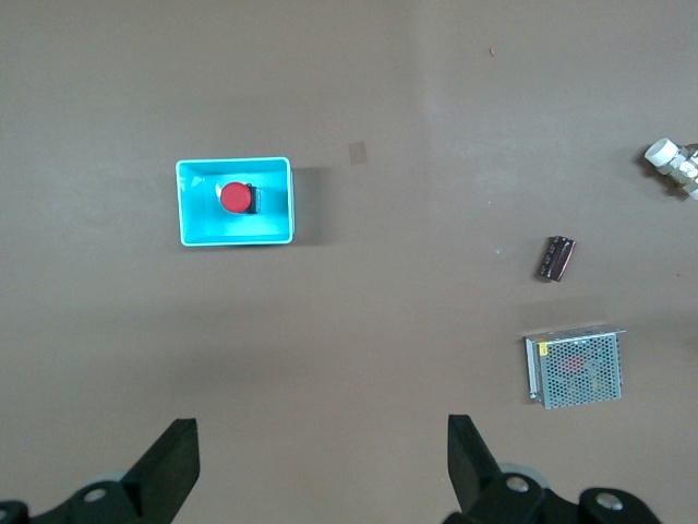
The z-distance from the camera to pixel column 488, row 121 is 58.9 centimetres.
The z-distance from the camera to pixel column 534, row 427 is 63.7 centimetres.
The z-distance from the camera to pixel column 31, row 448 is 64.6 centimetres.
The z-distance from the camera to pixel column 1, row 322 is 62.5 centimetres.
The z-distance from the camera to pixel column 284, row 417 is 63.8 centimetres.
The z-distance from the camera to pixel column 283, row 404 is 63.6 centimetres.
